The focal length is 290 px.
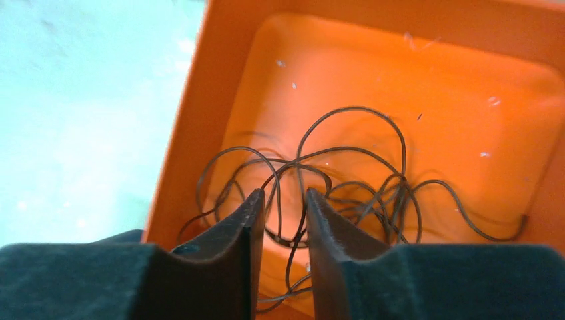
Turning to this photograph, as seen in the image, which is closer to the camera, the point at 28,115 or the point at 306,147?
the point at 306,147

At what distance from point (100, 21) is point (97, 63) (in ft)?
0.109

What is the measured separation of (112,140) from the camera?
23.3cm

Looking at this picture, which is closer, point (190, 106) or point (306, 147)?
point (190, 106)

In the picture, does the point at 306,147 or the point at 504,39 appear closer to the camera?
the point at 504,39

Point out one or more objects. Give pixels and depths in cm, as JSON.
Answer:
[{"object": "orange tray", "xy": [200, 133], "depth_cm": 17.1}]

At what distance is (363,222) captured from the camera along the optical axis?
0.176 meters

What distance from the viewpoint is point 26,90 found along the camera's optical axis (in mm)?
258

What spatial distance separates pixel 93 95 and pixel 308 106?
18.3cm

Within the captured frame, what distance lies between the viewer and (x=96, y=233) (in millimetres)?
241

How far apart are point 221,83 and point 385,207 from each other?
123 millimetres

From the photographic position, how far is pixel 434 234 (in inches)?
6.56

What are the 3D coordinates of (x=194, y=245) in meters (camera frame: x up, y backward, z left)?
(-0.021, -0.076, 0.025)

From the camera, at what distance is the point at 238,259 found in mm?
72

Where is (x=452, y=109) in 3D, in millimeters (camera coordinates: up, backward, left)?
(32, -163, -93)

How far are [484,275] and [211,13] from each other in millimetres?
154

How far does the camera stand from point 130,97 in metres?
0.227

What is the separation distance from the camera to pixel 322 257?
8.0cm
